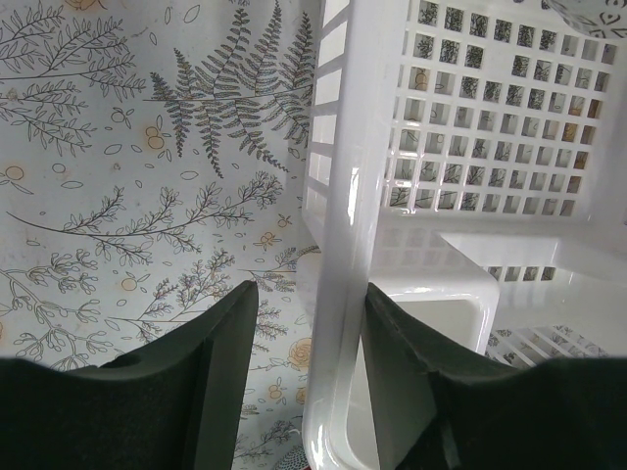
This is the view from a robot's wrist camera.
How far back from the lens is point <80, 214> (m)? Looks like 0.228 meters.
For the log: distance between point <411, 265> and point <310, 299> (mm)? Around 102 millimeters.
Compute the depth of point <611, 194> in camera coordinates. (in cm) Somewhere near 31.1 centimeters.
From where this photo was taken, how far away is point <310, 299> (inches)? It's roughly 11.0 inches from the lens.
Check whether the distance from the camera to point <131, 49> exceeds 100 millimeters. Yes
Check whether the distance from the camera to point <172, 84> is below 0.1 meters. No
